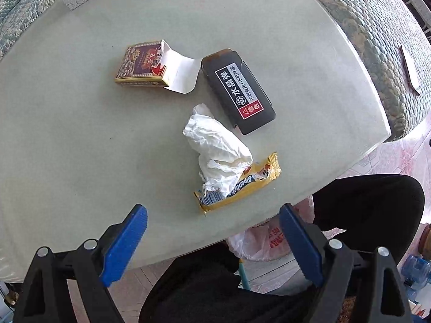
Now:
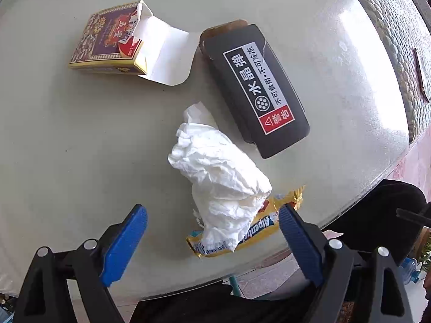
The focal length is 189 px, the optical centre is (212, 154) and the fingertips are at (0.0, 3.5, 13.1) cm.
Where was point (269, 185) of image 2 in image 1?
[249, 152]
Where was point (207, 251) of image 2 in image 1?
[208, 201]
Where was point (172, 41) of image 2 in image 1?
[184, 65]
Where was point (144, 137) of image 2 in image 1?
[167, 127]
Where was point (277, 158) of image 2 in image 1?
[253, 134]
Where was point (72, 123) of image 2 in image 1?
[116, 120]
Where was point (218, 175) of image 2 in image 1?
[212, 141]
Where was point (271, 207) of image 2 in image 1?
[253, 170]
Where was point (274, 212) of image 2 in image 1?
[255, 173]
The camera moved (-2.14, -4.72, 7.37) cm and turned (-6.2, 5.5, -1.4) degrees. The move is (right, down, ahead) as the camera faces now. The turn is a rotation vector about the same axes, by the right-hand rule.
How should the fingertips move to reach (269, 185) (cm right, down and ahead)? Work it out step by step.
In image 1: (249, 152)
Lens distortion: small
Without the rotation = (249, 152) rotated by (6.2, -5.5, 1.4) degrees = (231, 132)
Disparity in y = 132 - 185 = -53 px
Pixels from centre = 132 - 154 = -22 px
Depth = (focal length × move down - pixels from centre × move ahead) / disparity = (189 × (-4.72) - (-22) × 7.37) / (-53) = (-892.08 - (-162.14)) / (-53) = -729.94 / (-53) = 13.8 cm
Right of the camera ≈ 4.4 cm
Down from the camera ≈ 2.4 cm
Offset = (right, down, depth) - fingertips = (4.4, 2.4, 13.8) - (0.0, 3.5, 13.1) = (4.4, -1.1, 0.7) cm
Between the fingers? maybe
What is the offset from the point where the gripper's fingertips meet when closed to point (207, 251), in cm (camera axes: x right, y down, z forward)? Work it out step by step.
In image 1: (208, 201)
Lens distortion: too large to triangulate
Depth by eye ≈ 13.8 cm
Right of the camera ≈ -0.4 cm
Down from the camera ≈ 7.8 cm
Offset = (right, down, depth) - fingertips = (-0.4, 7.8, 13.8) - (0.0, 3.5, 13.1) = (-0.4, 4.3, 0.7) cm
Between the fingers? no
